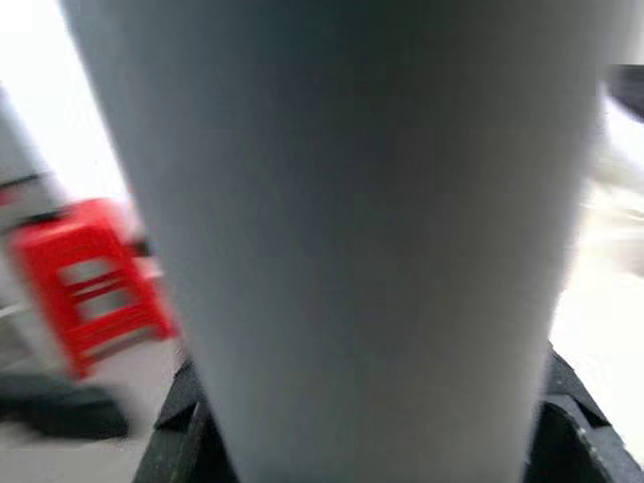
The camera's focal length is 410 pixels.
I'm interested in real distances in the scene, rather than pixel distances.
Quick check: how far is the spot at pixel <398, 181> from the spot at pixel <478, 377>? Roughly is fine.
Around 0.03 m, point to point.
How far away does the spot at pixel <468, 225> sit from the point where this was shot? Roughly is fine.
Approximately 0.04 m.
how about the spot at pixel <494, 212>, is it farther than 0.02 m from the camera
Reply YES or NO.
YES
